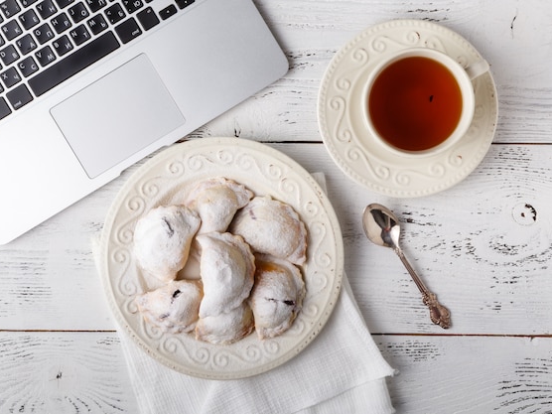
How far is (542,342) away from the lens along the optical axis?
0.91m

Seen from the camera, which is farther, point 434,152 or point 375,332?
point 375,332

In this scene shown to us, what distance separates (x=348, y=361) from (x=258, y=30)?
49 cm

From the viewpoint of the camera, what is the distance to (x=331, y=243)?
0.83 metres

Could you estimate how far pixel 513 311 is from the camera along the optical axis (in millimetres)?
906

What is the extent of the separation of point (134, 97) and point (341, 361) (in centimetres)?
48

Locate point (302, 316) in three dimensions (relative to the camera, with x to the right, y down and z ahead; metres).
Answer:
(0.04, 0.15, 0.83)

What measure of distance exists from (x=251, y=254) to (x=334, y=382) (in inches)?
9.0

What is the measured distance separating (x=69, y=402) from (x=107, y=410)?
0.06m

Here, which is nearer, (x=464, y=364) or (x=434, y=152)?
(x=434, y=152)

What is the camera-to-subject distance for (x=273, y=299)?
0.79m

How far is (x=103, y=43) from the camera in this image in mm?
801

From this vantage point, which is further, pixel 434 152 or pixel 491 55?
pixel 491 55

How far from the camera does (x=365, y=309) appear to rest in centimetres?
89

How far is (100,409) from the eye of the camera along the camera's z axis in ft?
2.90

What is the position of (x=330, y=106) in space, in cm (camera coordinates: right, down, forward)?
(7, -14, 80)

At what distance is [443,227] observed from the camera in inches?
35.2

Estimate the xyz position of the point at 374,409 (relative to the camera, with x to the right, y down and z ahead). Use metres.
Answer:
(0.14, 0.30, 0.87)

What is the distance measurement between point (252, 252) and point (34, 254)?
0.33 meters

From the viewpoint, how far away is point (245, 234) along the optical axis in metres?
0.81

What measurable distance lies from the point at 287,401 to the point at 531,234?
44 centimetres
